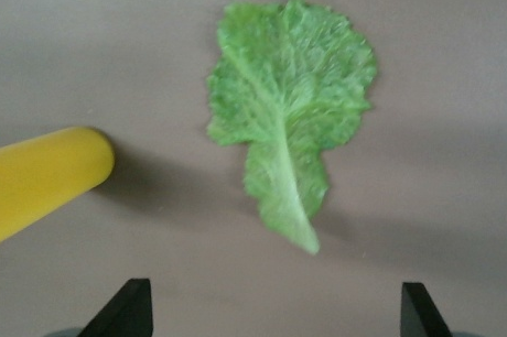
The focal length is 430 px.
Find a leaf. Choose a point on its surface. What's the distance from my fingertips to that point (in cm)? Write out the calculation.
Where the fingertips would meet: pixel (280, 291), depth ≈ 16.4 cm
Leaf: pixel (288, 108), depth ≈ 29.5 cm
Ahead = object depth − fingertip depth = 29.5 − 16.4 = 13.1 cm
Right of the fingertips ≈ -0.3 cm
Down from the fingertips ≈ -7.9 cm
Distance = √(ahead² + right² + down²) = √(13.1² + (-0.3)² + (-7.9)²) = 15.3 cm
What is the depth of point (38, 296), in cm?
34.8
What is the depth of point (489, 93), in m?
0.31
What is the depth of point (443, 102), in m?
0.31
